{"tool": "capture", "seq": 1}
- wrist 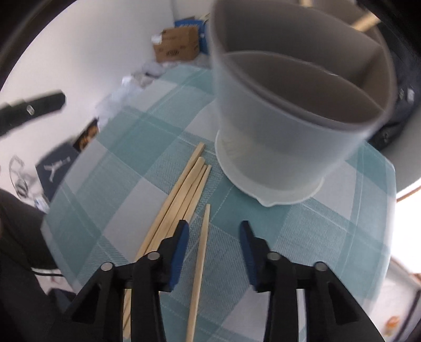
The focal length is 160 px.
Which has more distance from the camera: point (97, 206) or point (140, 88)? Point (140, 88).
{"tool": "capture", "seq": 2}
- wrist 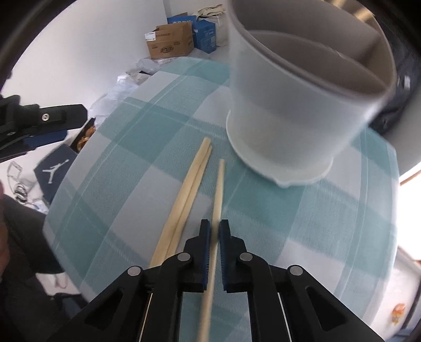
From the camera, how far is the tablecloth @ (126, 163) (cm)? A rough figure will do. 15 cm.
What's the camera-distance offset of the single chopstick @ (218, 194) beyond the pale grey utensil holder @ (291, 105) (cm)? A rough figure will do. 7 cm.
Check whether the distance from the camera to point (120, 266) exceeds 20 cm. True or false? False.
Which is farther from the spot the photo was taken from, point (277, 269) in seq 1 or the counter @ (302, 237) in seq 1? The counter @ (302, 237) in seq 1.
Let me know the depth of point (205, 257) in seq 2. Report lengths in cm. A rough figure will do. 8 cm.
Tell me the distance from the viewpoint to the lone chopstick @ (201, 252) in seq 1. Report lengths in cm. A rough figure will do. 12 cm.
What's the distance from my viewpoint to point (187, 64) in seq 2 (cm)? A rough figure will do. 22 cm.
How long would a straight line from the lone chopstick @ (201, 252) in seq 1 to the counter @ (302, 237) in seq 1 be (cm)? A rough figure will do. 9 cm.
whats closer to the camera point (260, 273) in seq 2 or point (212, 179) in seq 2 Point (260, 273) in seq 2.
